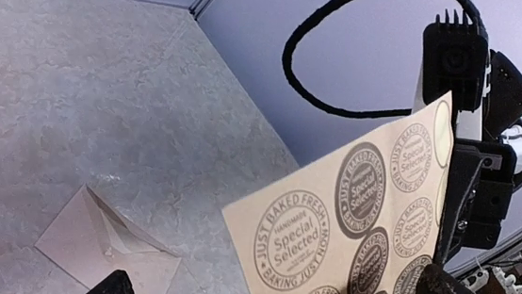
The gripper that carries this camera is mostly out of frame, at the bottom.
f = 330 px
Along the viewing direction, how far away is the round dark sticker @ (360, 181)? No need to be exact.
9 cm
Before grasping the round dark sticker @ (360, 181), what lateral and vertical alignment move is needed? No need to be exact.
2 cm to the right / 3 cm up
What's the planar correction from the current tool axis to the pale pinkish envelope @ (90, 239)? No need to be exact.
21 cm to the left / 18 cm down
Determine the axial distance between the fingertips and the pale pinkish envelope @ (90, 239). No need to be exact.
18 cm
